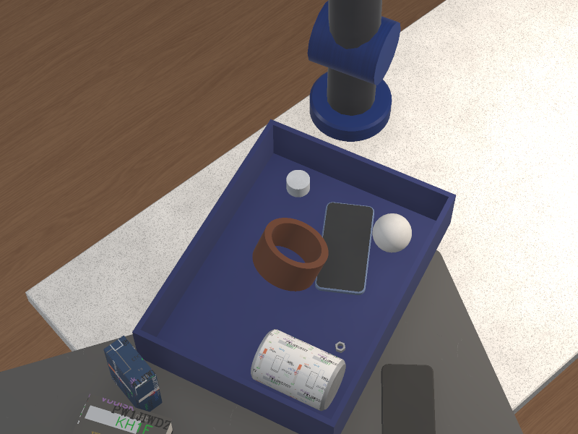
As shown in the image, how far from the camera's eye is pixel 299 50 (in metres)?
3.222

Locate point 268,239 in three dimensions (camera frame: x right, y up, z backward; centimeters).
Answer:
(-2.9, -3.2, -168.9)

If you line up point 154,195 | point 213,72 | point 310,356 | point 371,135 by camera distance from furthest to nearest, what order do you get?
point 213,72
point 154,195
point 371,135
point 310,356

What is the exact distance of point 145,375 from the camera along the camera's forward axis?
1572mm

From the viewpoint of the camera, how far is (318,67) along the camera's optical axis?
3191 mm

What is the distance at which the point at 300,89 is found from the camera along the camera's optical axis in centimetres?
315.2

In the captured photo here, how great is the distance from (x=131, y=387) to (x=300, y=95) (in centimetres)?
166.6

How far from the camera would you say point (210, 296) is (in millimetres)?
1736

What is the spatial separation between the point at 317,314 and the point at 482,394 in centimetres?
25.5

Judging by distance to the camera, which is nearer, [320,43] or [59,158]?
[320,43]

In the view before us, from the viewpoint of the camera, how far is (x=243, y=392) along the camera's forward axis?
1.604 m

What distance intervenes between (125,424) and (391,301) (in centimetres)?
41.3

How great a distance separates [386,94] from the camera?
6.209 ft

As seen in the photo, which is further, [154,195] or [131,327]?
[154,195]

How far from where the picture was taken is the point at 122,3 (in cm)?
331.5

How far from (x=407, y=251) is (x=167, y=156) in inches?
53.70

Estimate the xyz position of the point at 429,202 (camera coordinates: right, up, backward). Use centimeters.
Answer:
(20.5, 2.1, -177.5)
